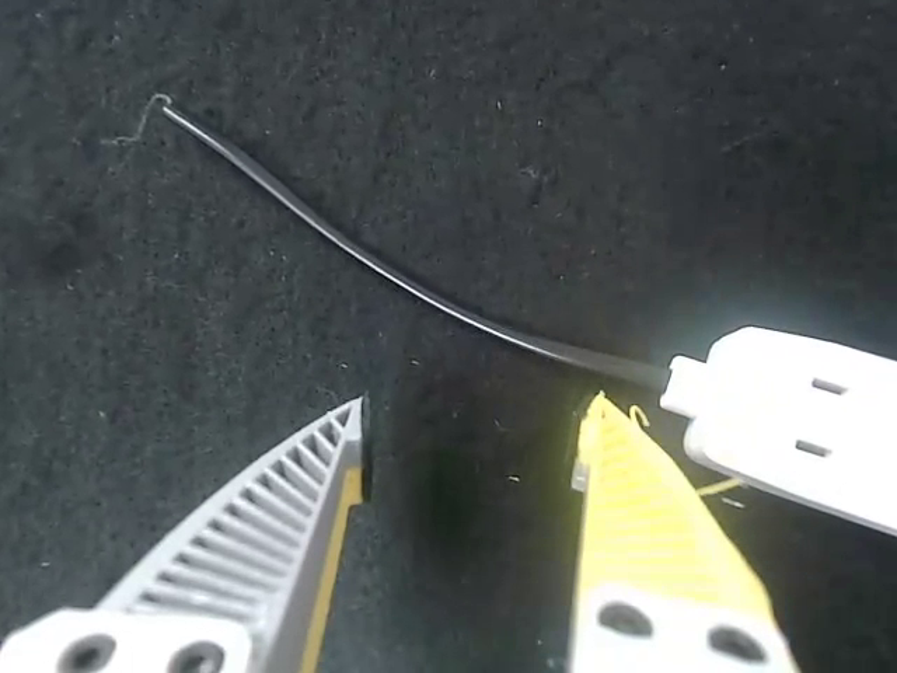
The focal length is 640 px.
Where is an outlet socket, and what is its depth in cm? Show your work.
Location: (791, 421)
Endpoints: (770, 491), (819, 339)
Span in the image = √((819 - 770)² + (491 - 339)²) = 160 px
Actual span ≈ 2.9 cm
Distance = focal length · actual span / span in the image = 640 · 2.9 / 160 = 11.6 cm
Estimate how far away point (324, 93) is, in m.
0.156
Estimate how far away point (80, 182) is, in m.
0.157
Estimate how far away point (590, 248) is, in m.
0.143
